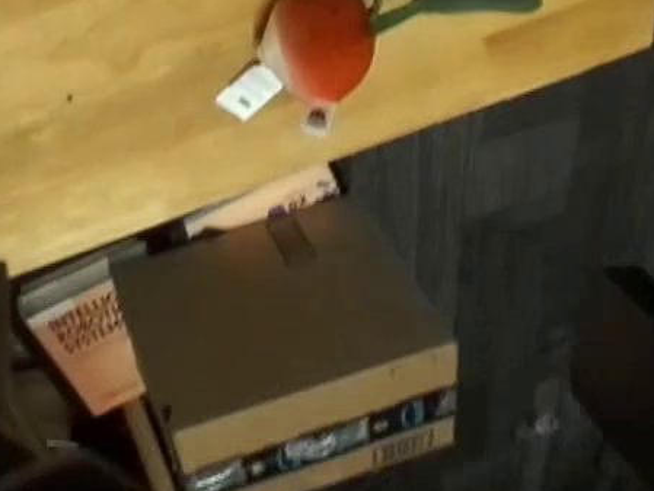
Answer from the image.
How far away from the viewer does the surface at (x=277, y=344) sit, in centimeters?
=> 119
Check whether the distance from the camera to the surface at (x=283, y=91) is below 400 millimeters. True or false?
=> False
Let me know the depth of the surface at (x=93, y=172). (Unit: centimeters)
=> 78
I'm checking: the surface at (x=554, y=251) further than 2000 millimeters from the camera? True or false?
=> True
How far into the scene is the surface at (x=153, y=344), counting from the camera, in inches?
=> 48
